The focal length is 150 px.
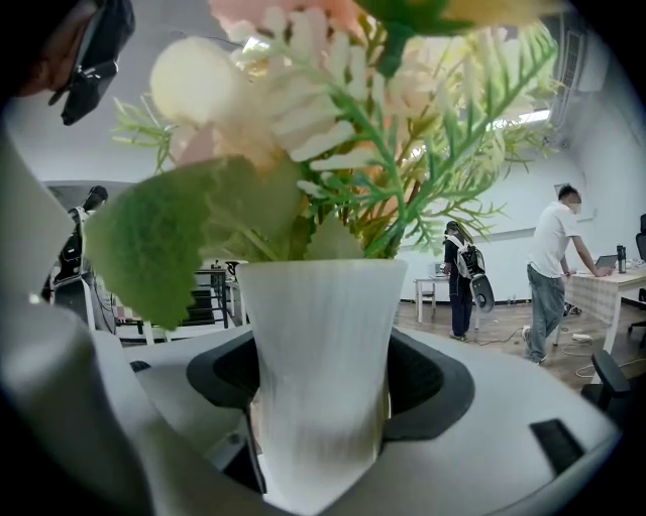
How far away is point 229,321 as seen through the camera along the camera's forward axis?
2355 mm

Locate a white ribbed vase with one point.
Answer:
(321, 302)
